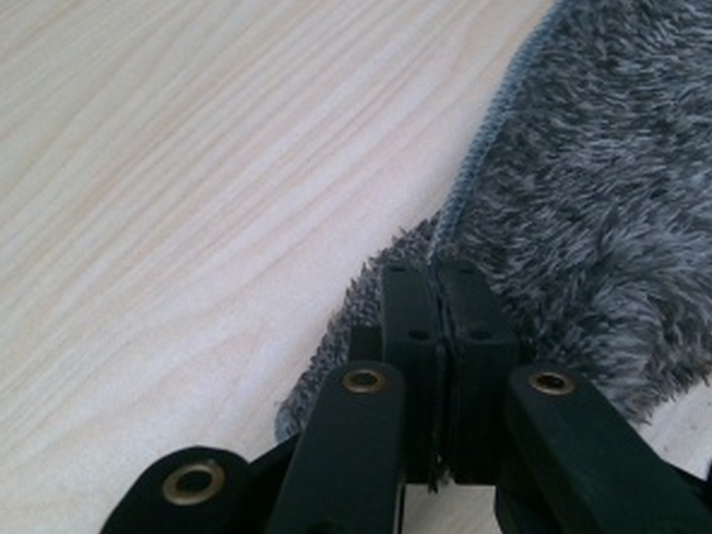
Q: Estimate depth: pixel (463, 133).
A: The distance from the camera to pixel (463, 133) is 179 millimeters.
Q: I want to know how far pixel (561, 95) is from the camera.
A: Pixel (561, 95) is at a depth of 160 millimeters.
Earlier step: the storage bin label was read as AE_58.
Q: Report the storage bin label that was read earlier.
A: The storage bin label was AE_58.
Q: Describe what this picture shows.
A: A black robotic gripper with its jaws closed is over the edge of a fluffy cloth lying on a flat surface with a wood-grain pattern.
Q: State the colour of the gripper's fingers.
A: The gripper's fingers are black.
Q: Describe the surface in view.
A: It is a pale surface with a wood-grain pattern.
Q: Give the depth of the cloth at (667, 191) relative to the camera.
A: Relative to the camera, the cloth at (667, 191) sits at a depth of 146 millimeters.
Q: Checking: how far is pixel (448, 349) from my camera right now?
A: The camera sees pixel (448, 349) at a depth of 83 millimeters.
